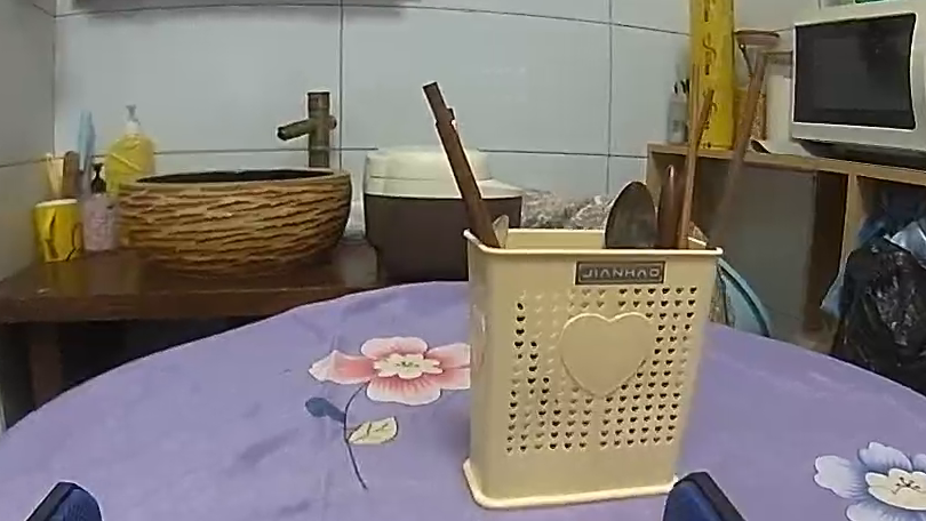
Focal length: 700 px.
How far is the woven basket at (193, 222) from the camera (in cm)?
98.9
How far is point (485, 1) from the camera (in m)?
1.362
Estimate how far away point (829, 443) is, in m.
0.437
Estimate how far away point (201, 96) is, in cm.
131.9
